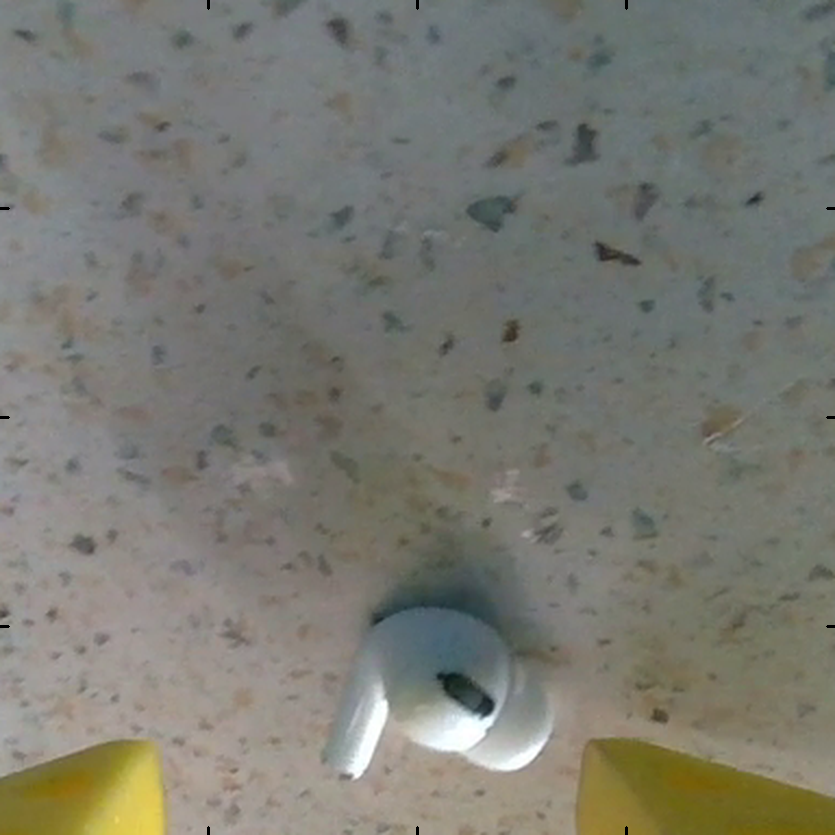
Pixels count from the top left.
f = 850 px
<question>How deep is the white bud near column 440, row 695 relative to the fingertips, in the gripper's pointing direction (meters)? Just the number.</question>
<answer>0.008</answer>
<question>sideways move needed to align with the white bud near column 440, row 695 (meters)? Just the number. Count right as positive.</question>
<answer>0.008</answer>
